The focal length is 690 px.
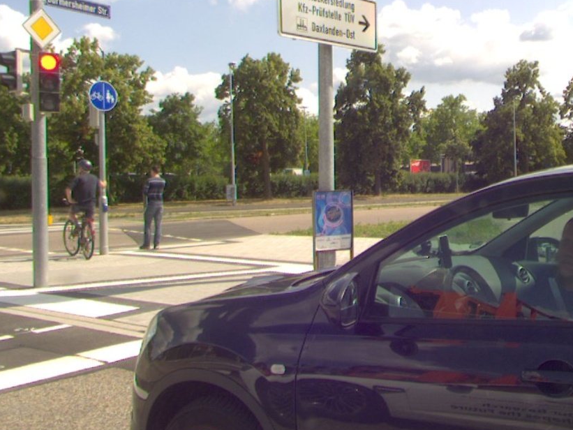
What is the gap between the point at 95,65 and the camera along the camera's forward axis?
139ft

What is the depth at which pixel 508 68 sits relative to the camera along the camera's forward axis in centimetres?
6546

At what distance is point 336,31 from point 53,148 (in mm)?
36713

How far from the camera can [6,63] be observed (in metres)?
10.3

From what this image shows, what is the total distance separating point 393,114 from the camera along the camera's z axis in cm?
5160

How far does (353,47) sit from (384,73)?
41.9 m

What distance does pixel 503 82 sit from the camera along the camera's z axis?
6540 centimetres

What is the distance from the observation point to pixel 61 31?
1059 centimetres

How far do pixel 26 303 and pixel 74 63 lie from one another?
118 ft

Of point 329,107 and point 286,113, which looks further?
point 329,107

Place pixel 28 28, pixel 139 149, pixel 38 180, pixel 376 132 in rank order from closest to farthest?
1. pixel 28 28
2. pixel 139 149
3. pixel 38 180
4. pixel 376 132

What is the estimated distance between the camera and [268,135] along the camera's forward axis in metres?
45.3

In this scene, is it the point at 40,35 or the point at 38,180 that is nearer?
the point at 40,35

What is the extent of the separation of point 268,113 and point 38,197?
49.1ft

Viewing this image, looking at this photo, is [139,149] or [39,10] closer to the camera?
[39,10]

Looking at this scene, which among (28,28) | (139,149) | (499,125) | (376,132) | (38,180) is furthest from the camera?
(499,125)

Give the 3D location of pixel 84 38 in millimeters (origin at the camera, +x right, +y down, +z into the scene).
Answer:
(-11497, -10006, 42434)

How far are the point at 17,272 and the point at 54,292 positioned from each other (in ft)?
8.45

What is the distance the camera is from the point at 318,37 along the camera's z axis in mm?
10038

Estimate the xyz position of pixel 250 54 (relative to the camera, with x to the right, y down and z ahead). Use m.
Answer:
(-2.21, -10.21, 46.11)

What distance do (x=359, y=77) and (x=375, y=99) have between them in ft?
6.64

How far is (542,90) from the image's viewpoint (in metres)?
63.9

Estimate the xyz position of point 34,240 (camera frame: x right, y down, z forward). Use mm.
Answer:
(-6095, 571, 18531)
